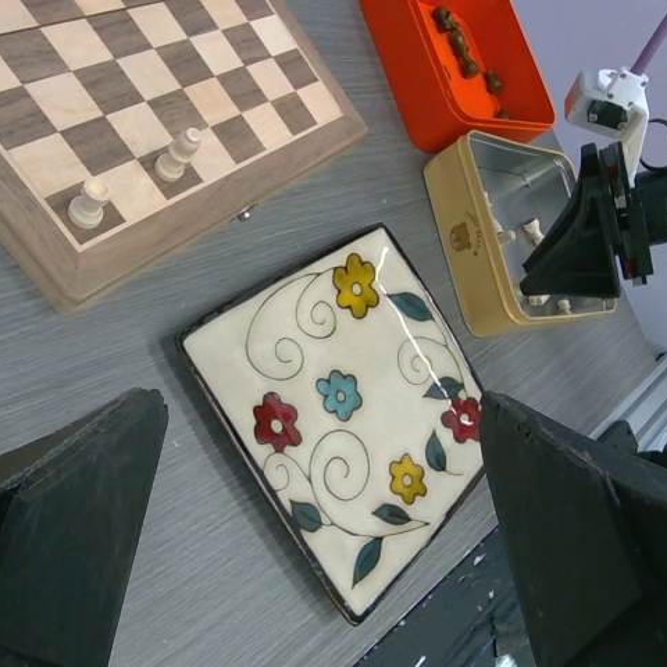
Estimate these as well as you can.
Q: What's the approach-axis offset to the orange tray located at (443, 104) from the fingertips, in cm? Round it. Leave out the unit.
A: 39
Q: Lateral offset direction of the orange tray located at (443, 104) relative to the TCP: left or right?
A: right
